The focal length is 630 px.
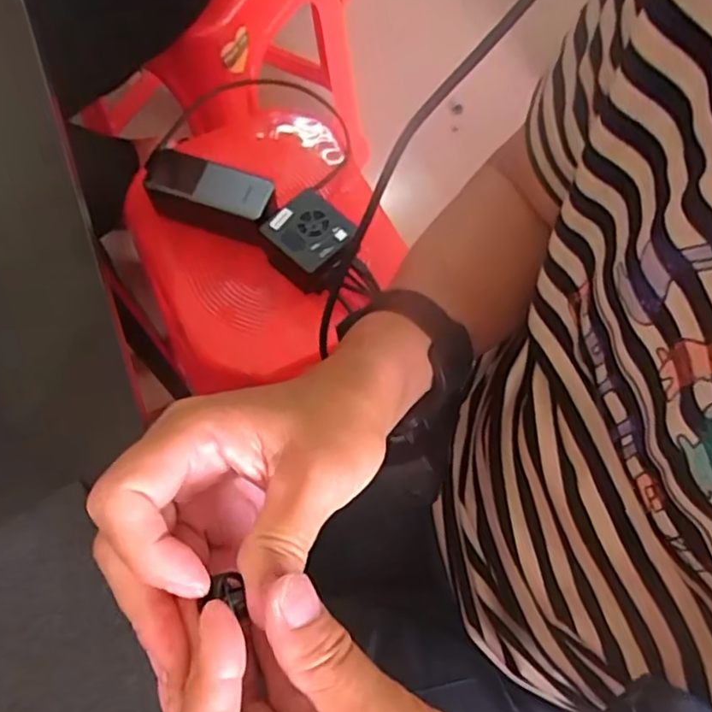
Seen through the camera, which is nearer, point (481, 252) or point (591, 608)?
point (591, 608)

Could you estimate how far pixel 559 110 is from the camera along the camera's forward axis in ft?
1.081

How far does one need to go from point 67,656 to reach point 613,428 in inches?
10.39

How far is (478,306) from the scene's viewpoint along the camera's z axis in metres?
0.362

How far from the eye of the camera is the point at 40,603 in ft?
0.882

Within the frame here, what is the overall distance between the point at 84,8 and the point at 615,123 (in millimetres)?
631

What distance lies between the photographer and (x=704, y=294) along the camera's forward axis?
233 millimetres

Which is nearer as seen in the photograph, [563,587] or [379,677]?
[379,677]

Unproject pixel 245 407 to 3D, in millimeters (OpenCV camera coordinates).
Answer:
(-39, 20, 220)

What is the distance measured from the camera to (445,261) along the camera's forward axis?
0.361m

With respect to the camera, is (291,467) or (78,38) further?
(78,38)

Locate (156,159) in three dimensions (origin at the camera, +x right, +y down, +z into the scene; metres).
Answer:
(-0.207, -0.196, 0.676)

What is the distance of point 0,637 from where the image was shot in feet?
0.861

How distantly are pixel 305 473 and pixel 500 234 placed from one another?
20.1cm

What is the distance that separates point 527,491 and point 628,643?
0.274 ft

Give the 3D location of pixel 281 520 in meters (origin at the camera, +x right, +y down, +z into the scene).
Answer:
(-0.025, 0.057, 0.205)

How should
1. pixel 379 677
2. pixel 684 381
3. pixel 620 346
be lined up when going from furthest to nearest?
pixel 620 346
pixel 684 381
pixel 379 677

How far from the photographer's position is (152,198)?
678mm

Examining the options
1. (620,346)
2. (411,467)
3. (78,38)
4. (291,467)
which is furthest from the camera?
(78,38)

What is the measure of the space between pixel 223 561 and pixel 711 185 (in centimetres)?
22.1

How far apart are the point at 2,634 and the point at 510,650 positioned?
10.71 inches

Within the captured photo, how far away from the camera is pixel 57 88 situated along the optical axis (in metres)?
0.755

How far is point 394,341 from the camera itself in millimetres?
271
